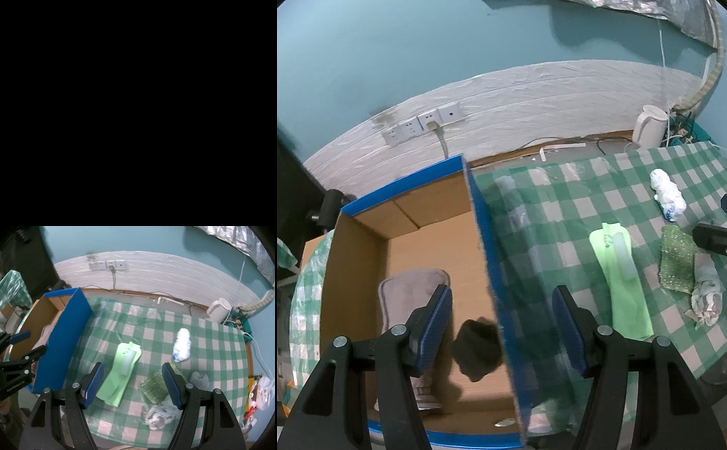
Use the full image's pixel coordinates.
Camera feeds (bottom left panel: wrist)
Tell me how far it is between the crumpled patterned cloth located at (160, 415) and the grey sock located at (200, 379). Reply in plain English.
The estimated distance from the grey sock located at (200, 379) to the crumpled patterned cloth located at (160, 415) is 5 inches.
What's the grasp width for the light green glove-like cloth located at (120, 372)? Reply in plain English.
The light green glove-like cloth located at (120, 372) measures 2 inches across.
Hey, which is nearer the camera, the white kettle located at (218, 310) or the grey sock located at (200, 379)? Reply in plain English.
From the camera's viewpoint, the closer of the white kettle located at (218, 310) and the grey sock located at (200, 379) is the grey sock.
